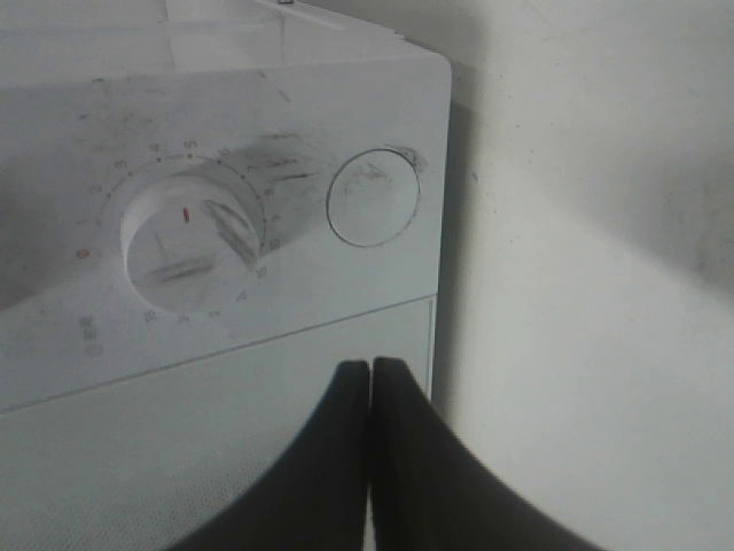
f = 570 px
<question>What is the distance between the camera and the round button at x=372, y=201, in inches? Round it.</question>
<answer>around 8 inches</answer>
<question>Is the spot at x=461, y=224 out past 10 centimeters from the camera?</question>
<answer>yes</answer>
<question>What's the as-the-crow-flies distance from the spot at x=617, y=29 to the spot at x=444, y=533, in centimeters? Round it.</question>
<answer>around 13 centimeters</answer>
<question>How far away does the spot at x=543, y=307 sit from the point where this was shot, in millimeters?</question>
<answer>around 192 millimeters</answer>
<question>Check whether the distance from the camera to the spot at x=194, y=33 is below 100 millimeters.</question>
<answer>no</answer>
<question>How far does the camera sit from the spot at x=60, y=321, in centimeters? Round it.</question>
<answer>around 17 centimeters</answer>
